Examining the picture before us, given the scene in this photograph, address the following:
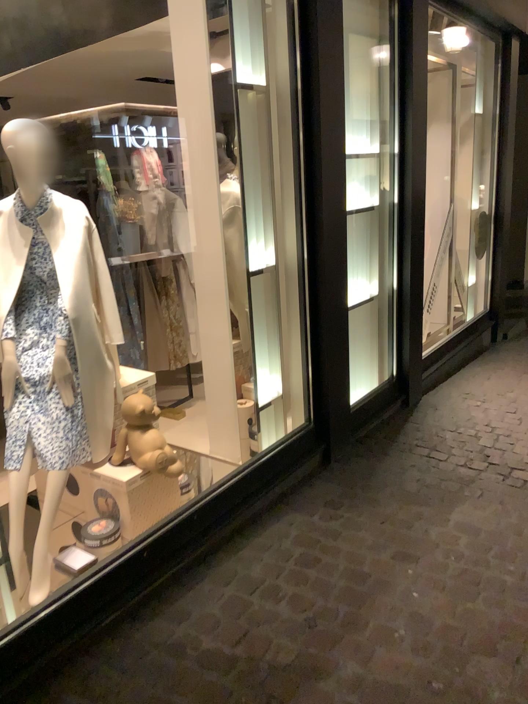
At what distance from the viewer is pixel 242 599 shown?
200 centimetres

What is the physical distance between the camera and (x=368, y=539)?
2.34 meters

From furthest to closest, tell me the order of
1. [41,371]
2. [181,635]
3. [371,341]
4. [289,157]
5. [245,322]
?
[371,341] → [245,322] → [289,157] → [41,371] → [181,635]

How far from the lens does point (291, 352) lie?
9.56ft

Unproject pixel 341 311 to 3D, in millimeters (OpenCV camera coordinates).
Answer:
(380, -163, 2834)

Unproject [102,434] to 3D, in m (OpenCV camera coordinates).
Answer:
(-0.71, 0.40, 2.56)

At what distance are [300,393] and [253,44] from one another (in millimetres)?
1658

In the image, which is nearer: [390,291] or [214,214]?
[214,214]

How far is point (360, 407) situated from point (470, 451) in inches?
25.3

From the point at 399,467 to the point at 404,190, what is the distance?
1624mm

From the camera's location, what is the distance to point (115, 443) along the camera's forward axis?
2588mm

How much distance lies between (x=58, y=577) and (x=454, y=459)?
1990mm

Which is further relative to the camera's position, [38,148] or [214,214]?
[214,214]

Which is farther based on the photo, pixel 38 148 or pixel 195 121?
pixel 195 121

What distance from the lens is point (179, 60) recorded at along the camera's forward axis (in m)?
2.91

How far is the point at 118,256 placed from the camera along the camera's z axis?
3553 millimetres

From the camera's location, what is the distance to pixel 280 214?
9.12 ft

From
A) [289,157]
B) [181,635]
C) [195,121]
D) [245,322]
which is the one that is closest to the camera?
[181,635]

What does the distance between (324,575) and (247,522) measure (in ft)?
1.47

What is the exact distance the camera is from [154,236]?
12.5 feet

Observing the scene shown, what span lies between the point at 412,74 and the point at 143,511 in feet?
8.92

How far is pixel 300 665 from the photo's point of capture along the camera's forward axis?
67.6 inches

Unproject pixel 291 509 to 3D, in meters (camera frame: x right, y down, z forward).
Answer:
(0.13, 0.72, 2.57)
